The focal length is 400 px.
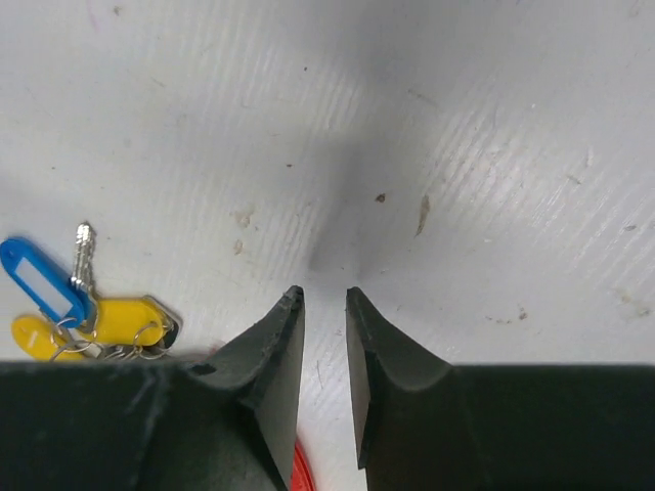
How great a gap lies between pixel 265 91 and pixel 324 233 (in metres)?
0.055

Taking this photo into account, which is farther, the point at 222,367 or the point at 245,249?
the point at 245,249

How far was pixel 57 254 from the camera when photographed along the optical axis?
0.174 m

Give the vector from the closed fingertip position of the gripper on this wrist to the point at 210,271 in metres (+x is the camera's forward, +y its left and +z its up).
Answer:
(0.017, 0.048, 0.008)

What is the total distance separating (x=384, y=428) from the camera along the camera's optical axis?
6.3cm

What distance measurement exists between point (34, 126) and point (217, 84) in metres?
0.078

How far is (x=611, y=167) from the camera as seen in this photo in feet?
0.427

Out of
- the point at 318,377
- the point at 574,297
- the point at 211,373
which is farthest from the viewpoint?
the point at 318,377

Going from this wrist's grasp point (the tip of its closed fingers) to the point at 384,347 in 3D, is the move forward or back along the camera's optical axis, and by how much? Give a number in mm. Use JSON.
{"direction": "back", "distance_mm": 61}

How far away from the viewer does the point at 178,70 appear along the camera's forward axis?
0.453 feet

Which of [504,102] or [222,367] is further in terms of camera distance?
[504,102]

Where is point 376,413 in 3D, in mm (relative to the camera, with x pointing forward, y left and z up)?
(71, -8, -30)

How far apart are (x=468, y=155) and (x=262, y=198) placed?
76 mm

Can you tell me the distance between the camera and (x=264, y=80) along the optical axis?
13.5 cm

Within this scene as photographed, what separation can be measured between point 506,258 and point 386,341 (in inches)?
3.05

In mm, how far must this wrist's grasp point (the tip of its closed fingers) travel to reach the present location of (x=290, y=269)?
21

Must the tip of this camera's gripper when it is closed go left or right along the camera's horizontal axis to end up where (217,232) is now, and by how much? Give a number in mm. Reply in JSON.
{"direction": "left", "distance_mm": 43}

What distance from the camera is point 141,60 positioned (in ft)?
0.455

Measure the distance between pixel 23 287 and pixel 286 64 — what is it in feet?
0.513

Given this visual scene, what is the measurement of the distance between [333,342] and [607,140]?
0.124 m

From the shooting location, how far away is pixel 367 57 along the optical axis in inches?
5.06

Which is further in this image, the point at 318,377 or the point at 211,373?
the point at 318,377

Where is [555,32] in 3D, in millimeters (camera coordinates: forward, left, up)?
(119, -68, 65)

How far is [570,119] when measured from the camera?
12.7 centimetres

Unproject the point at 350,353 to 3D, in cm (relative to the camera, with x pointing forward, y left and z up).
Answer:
(14.1, -0.8, -3.7)

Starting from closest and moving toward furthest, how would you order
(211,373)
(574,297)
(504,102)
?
1. (211,373)
2. (504,102)
3. (574,297)

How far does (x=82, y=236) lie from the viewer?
0.168 metres
